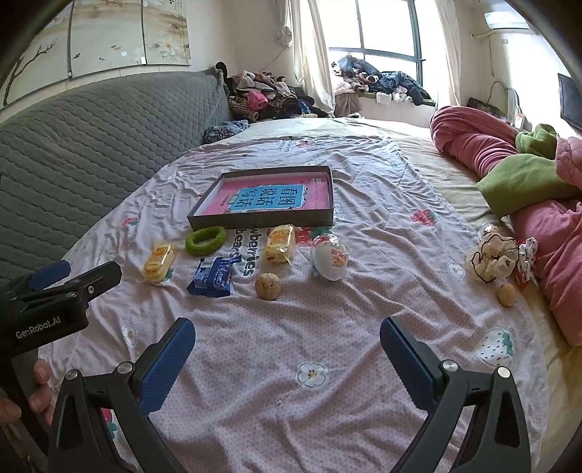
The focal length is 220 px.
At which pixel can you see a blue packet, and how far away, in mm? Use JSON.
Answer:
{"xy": [213, 277], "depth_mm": 302}

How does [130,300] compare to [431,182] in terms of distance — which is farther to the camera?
[431,182]

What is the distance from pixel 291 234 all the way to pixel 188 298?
18.9cm

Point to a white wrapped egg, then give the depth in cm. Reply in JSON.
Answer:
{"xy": [329, 257], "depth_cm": 27.1}

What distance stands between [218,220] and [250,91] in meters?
1.815

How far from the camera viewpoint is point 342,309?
10.22 inches

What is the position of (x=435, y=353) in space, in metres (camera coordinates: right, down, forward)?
(0.160, 0.107, 0.187)

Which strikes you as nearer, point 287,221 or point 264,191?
point 287,221

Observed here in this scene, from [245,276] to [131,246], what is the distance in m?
0.316

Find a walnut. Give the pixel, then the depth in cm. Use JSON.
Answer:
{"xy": [267, 286], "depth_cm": 27.5}

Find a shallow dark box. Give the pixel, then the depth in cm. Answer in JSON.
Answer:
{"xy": [262, 220], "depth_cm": 42.2}

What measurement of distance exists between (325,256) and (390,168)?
0.488m

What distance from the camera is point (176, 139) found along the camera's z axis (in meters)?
1.005

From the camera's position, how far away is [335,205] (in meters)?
0.471

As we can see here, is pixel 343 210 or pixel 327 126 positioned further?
pixel 327 126

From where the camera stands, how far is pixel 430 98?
6.528ft

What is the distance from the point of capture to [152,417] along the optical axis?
0.160 m

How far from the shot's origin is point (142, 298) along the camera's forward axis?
0.999ft

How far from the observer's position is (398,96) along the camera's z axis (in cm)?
200.6

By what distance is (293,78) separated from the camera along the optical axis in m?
1.993

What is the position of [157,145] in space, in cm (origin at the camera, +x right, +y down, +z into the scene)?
(-65.2, -54.0, 87.1)

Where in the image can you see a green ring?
[206,240]
